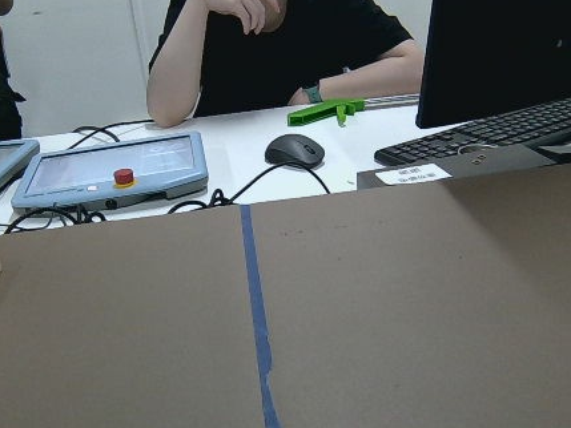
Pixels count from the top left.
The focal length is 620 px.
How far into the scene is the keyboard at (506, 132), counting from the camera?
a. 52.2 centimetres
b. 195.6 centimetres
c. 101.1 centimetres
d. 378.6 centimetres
c.
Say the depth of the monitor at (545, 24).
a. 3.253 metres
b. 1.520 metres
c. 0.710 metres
c.
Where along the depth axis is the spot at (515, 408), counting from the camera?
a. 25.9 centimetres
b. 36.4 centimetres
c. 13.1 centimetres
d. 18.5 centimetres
b.
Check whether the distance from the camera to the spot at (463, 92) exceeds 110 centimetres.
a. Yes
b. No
b.
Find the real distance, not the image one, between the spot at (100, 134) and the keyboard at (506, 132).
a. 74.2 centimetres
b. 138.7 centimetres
a.
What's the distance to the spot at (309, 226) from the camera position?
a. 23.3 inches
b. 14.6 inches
a.
